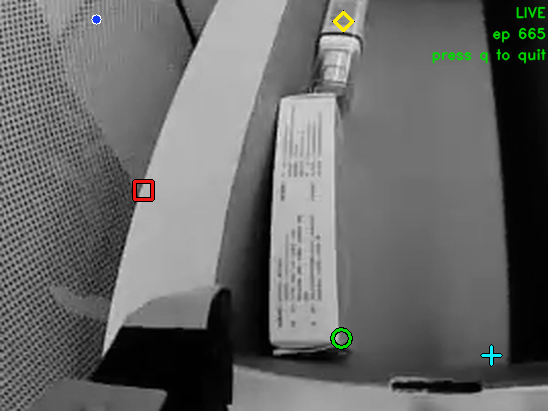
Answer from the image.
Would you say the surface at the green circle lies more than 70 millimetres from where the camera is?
Yes
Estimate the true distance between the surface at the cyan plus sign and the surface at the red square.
233 millimetres
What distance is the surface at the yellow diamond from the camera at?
265 millimetres
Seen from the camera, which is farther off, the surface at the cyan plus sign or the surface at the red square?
The surface at the red square
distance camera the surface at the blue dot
269 millimetres
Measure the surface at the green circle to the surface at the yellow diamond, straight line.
203 millimetres
